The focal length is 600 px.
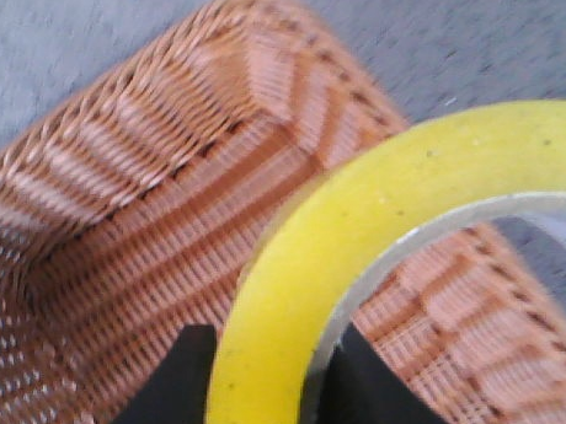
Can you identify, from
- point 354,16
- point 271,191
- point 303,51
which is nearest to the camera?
point 303,51

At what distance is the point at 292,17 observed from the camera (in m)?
0.27

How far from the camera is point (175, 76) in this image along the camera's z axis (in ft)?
0.94

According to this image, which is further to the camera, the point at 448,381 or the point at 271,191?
the point at 271,191

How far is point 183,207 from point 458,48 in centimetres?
17.0

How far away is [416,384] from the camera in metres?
0.28

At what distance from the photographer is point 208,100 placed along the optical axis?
30.5 cm

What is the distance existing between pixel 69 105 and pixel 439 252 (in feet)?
0.59

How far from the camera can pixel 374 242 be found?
92mm

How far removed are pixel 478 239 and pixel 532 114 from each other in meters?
0.16

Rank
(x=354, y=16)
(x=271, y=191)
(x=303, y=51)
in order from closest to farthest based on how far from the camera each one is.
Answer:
(x=303, y=51), (x=271, y=191), (x=354, y=16)

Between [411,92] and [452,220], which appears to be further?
[411,92]

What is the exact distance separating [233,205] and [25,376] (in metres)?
0.13

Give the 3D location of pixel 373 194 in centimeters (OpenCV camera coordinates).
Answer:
(1.4, -0.3, 9.2)

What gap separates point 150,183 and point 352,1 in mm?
155

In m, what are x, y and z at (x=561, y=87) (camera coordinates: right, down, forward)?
(0.143, -0.064, 0.313)

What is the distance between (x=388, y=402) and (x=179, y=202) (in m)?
0.25

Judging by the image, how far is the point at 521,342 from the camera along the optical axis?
0.23 meters

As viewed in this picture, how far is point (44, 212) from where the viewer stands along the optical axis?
30.7cm

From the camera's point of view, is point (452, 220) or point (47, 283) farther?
point (47, 283)

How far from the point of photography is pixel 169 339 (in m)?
0.31

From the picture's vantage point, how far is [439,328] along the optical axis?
10.97 inches

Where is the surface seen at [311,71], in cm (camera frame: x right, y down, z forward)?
(1.3, -6.2, 26.6)
